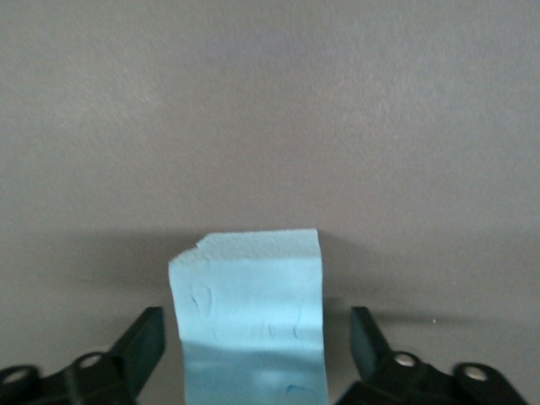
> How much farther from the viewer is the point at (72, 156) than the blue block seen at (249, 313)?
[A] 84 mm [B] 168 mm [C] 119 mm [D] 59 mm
D
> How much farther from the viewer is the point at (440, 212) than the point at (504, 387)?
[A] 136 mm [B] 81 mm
B
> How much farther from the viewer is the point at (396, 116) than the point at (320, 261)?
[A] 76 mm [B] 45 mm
B
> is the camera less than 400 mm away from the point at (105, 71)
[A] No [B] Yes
B
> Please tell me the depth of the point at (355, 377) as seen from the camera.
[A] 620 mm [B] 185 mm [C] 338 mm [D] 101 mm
B
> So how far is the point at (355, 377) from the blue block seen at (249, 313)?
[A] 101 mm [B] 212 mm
A
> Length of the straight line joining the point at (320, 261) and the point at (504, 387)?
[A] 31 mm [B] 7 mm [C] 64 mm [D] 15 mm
C
